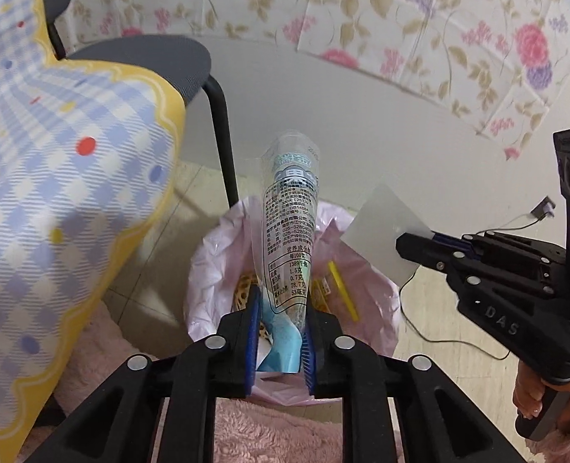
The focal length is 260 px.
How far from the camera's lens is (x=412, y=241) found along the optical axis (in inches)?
6.14

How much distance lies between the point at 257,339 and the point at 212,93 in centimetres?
26.0

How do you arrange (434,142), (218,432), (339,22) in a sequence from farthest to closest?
(434,142), (339,22), (218,432)

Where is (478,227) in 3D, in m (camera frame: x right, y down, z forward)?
(0.631, -0.010, 0.656)

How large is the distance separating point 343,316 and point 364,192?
1.292 ft

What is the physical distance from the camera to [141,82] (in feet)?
0.523

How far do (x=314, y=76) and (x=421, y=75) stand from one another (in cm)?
22.1

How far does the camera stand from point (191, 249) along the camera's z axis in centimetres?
59.9

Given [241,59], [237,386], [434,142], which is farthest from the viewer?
[434,142]

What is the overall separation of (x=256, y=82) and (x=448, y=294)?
80.8cm

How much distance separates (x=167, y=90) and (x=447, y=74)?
0.504 m

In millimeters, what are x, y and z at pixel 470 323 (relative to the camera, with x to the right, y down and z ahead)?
(612, 301, 636)

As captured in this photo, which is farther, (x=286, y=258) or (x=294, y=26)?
(x=294, y=26)

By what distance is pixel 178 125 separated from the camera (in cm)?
18.7

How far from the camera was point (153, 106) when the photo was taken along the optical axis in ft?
0.522

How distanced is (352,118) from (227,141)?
0.325 metres

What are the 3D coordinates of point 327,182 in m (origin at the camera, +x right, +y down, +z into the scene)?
(0.119, -0.135, 0.690)

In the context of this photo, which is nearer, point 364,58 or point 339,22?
point 339,22

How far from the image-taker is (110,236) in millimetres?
153

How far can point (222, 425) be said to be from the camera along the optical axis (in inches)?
6.12

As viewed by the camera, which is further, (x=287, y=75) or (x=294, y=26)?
(x=287, y=75)

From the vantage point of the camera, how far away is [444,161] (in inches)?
20.68

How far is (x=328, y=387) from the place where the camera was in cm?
6.5
